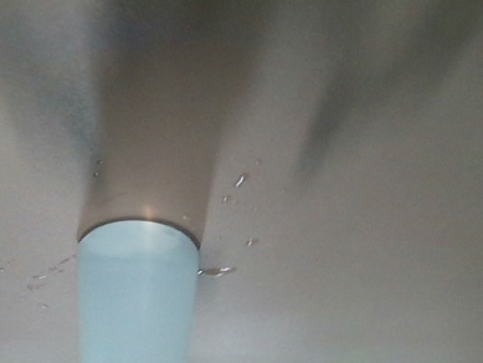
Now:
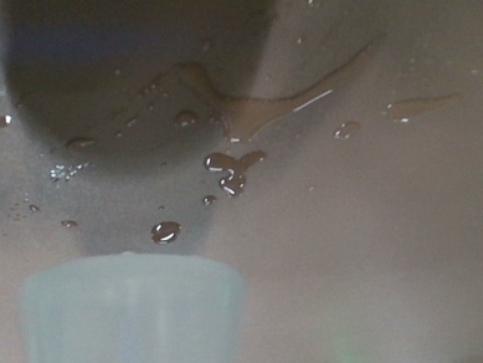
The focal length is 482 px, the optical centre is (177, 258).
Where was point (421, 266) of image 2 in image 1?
[296, 342]
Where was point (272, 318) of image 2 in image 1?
out of view
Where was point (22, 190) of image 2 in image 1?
[15, 291]
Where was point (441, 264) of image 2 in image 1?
[312, 341]
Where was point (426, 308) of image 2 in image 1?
out of view
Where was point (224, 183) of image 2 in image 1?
hidden
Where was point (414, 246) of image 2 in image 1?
[279, 330]
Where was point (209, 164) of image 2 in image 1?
hidden
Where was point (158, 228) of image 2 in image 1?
hidden
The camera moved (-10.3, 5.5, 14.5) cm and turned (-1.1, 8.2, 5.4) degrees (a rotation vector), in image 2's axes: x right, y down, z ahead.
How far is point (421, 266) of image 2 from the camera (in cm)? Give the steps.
In image 1: (296, 342)
Lens distortion: small
With the camera's turn undone = (296, 342) rotated by (1.1, -8.2, -5.4) degrees = (231, 322)
Shift in x = 231 - 421 = -190 px
Pixels from centre = 231 - 177 = 54 px
Depth = (focal length * move right - pixels from centre * move ahead) / shift = (482 * (-10.3) - 54 * 14.5) / (-190) = (-4964.6 - 783) / (-190) = -5747.6 / (-190) = 30.3 cm
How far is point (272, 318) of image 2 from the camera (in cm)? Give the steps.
In image 1: out of view, so can't triangulate
Depth ≈ 34.9 cm
